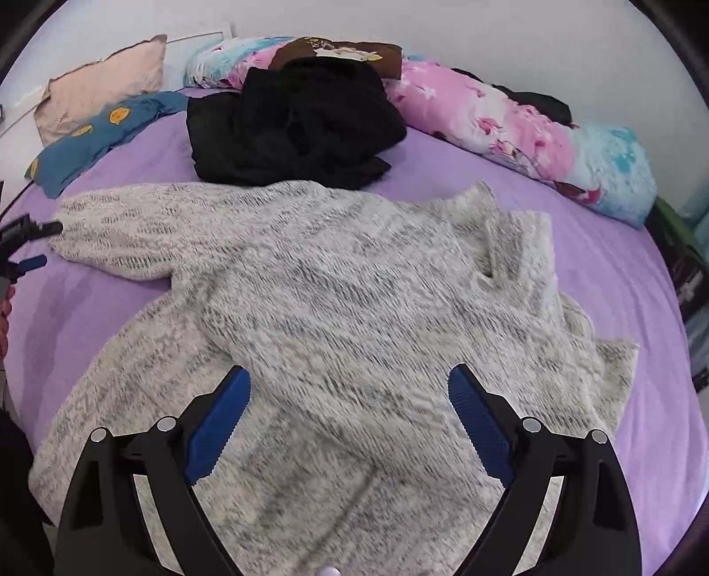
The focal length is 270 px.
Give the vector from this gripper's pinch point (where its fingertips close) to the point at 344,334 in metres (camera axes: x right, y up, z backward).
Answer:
(-0.005, 0.005, -0.097)

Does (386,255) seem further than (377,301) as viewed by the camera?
Yes

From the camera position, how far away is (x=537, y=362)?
218 millimetres

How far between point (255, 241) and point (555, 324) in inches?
14.24

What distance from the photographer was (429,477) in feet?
0.529

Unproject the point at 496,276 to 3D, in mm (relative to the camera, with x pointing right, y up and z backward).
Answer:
(176, 23, -293)

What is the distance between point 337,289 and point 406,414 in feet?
0.401

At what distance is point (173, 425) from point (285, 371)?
143 millimetres

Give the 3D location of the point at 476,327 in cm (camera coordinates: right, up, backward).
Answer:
(11.9, -2.9, -23.5)

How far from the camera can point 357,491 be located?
158mm

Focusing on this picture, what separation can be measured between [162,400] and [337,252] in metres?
0.211

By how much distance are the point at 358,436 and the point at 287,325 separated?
0.108m

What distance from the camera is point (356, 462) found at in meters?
0.174

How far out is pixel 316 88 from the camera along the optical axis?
339 millimetres

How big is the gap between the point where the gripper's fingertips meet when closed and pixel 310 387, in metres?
0.083

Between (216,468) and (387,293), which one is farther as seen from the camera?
(387,293)

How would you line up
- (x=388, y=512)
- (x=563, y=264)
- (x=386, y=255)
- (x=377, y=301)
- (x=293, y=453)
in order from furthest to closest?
(x=563, y=264)
(x=386, y=255)
(x=377, y=301)
(x=293, y=453)
(x=388, y=512)

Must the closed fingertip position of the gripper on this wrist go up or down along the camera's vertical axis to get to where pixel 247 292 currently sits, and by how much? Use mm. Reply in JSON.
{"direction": "up", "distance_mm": 40}

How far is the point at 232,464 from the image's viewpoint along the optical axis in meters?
0.165

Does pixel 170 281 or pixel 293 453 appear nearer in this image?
pixel 293 453

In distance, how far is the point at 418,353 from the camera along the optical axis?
0.223 metres

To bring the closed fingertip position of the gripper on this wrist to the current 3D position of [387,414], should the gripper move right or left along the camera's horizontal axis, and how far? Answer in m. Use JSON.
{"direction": "right", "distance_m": 0.027}

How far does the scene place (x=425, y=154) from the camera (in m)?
0.524

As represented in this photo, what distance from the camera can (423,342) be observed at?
0.230 metres

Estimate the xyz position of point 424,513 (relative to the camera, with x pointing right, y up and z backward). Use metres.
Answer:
(0.054, -0.156, -0.145)

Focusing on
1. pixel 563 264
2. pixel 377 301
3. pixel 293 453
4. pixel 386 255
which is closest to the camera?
pixel 293 453

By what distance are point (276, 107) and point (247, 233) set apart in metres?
0.211
